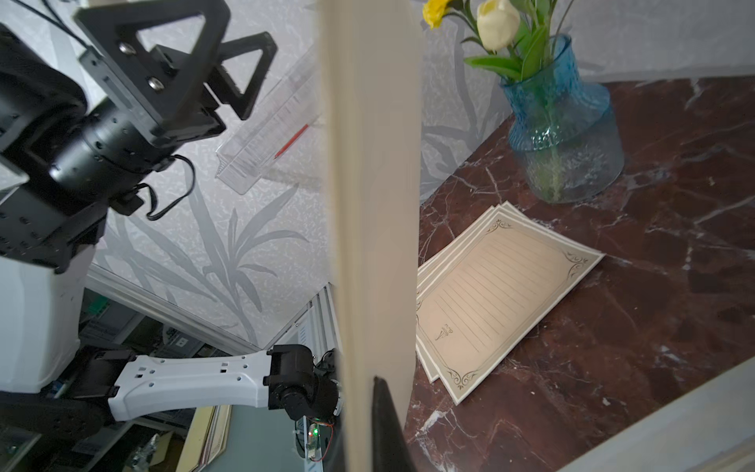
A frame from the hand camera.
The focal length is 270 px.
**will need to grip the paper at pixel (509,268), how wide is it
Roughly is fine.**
~268 mm

